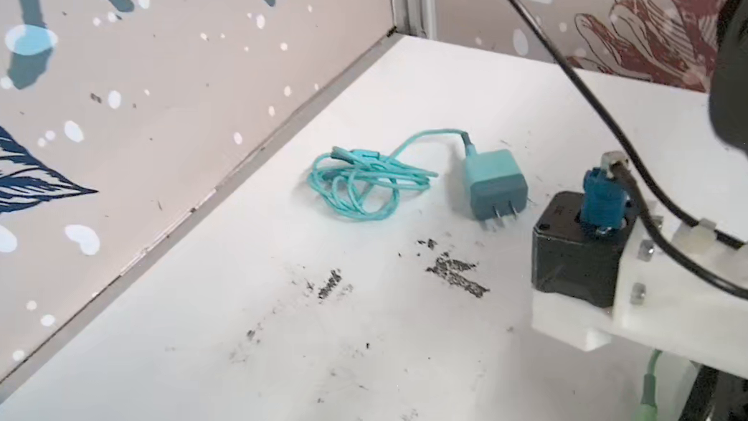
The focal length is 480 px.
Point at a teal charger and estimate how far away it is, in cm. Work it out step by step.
Location: (496, 191)
Edges: (307, 176), (521, 173)
Span in the image = sqrt((521 - 307)^2 + (176 - 173)^2) = 214 px
Real span ≈ 17.0 cm
Depth = focal length * real span / span in the image = 480 * 17.0 / 214 = 38.1 cm
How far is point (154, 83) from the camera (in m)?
0.396
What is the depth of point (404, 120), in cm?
47.0
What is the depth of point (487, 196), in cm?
35.8
